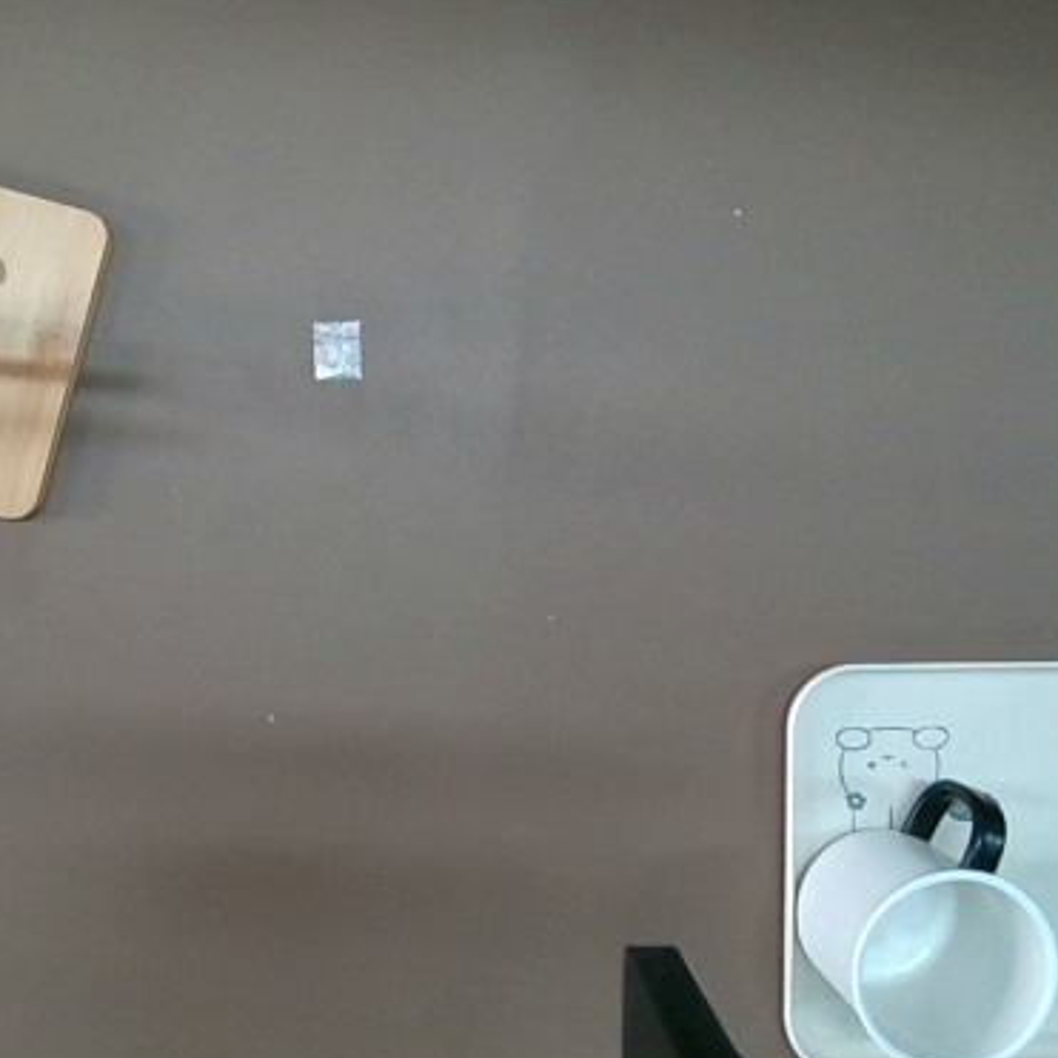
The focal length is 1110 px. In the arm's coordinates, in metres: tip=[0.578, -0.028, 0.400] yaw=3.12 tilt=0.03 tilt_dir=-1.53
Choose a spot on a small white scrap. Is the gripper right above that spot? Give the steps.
Small white scrap: at (337, 340)
Where the gripper would land: (357, 634)
Offset right in the image ~ -0.007 m
Offset up in the image ~ 0.151 m
Image right, in the arm's axes = (cos(yaw), sin(yaw)) = (cos(3.12), sin(3.12)) = (-1.000, 0.022)
Image up, in the arm's axes = (-sin(yaw), cos(yaw)) = (-0.022, -1.000)
Move = offset right * image right + offset up * image up = -0.007 * (-1.000, 0.022) + 0.151 * (-0.022, -1.000) = (0.004, -0.151) m
Goal = tip + move = (0.578, -0.028) + (0.004, -0.151) = (0.582, -0.179) m
Length of the move = sqrt(0.004**2 + (-0.151)**2) = 0.151 m
Lined up (within 0.02 m)? 0.151 >= 0.02, so no
